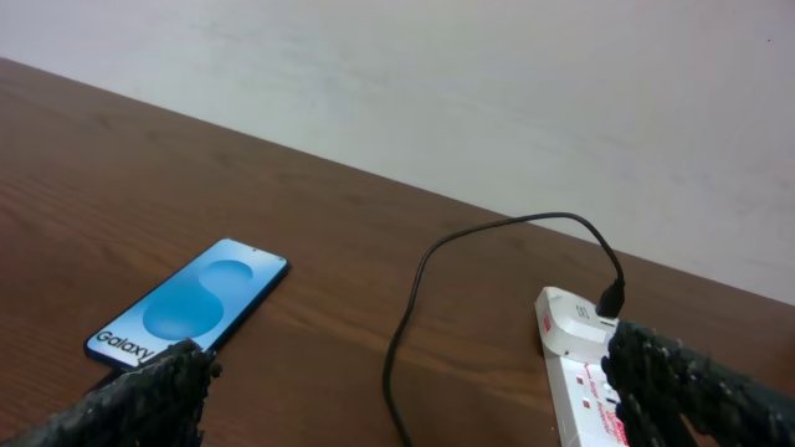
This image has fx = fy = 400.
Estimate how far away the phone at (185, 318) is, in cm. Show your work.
Actual size ~ 15.1 cm
Edge pixels: (120, 367), (271, 254)
Size in pixels = sqrt((271 - 120)**2 + (367 - 254)**2) = 189 px
Depth = focal length * actual size / size in pixels = 400 * 15.1 / 189 = 32.0 cm
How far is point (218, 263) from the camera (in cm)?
35.5
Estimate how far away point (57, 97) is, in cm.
59.2
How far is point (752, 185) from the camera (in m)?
0.543
